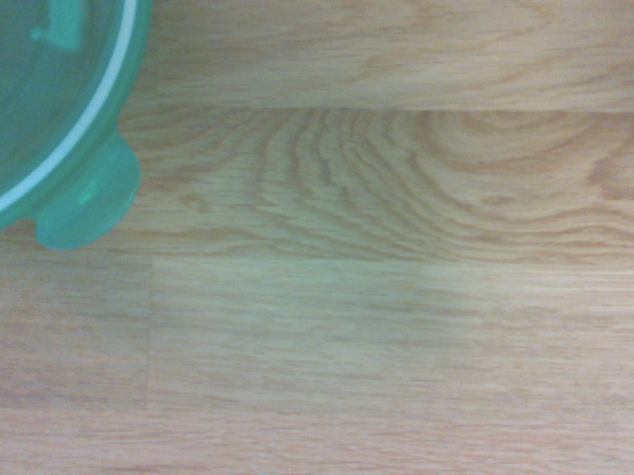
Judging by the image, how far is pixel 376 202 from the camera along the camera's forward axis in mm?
211

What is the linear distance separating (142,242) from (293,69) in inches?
3.21

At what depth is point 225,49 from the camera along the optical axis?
0.702ft

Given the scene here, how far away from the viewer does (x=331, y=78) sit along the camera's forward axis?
21.3 cm

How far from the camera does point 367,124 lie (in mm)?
212

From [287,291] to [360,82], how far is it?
0.078 metres

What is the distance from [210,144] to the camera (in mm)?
213

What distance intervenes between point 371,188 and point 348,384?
69 millimetres

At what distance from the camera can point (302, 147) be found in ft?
0.697

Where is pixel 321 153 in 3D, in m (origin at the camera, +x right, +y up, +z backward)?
(0.001, 0.028, -0.212)

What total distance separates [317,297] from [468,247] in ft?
0.181

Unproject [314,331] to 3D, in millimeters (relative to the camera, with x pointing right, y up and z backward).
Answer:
(-2, -35, -210)

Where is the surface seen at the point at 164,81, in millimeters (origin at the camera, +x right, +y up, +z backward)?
(-55, 53, -214)

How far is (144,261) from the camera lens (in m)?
0.212

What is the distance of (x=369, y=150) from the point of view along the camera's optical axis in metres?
0.212

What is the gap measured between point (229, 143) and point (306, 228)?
0.133 feet

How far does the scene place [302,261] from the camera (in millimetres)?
211

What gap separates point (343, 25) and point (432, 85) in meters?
0.038
